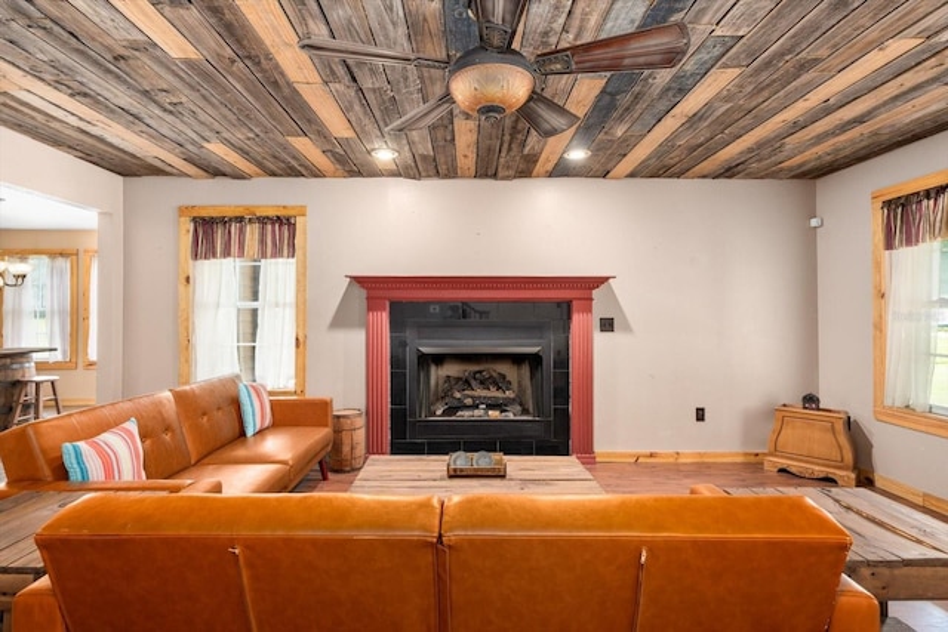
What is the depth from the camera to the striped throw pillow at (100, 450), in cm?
217.4
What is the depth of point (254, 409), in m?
3.533
